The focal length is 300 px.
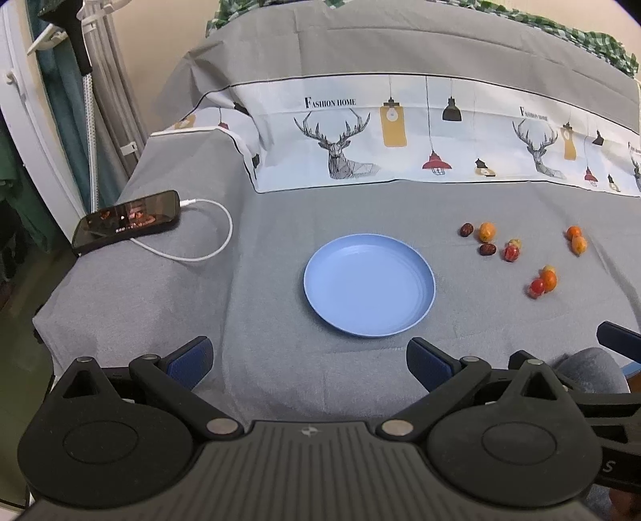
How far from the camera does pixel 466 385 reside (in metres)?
0.076

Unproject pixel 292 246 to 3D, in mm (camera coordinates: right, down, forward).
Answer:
(-36, -38, 537)

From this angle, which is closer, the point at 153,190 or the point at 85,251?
the point at 85,251

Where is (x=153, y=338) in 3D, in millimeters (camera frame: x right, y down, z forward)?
(-165, 74, 273)

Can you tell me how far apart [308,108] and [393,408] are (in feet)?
2.209

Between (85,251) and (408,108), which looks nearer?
(85,251)

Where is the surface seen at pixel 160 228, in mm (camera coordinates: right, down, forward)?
(-194, -50, 345)

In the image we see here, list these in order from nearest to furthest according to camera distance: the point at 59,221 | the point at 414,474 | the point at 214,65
the point at 414,474 < the point at 214,65 < the point at 59,221

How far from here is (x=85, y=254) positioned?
0.315 m

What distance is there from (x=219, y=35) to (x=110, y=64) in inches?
17.04

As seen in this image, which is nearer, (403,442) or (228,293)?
(403,442)

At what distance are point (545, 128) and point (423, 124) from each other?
1.386 feet

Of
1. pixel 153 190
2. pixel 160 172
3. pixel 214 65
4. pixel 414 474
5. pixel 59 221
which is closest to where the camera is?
pixel 414 474

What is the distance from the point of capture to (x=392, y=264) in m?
0.478

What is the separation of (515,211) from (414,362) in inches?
24.38

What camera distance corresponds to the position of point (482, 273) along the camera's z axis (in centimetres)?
45.8

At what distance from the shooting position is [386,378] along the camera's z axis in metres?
0.360

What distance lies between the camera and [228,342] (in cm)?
40.6

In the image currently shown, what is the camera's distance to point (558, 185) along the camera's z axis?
2.002 feet

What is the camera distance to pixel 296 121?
677mm

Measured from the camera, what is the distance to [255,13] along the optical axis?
552 mm

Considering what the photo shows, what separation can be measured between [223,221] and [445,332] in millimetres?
363

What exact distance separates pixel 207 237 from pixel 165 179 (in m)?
0.134
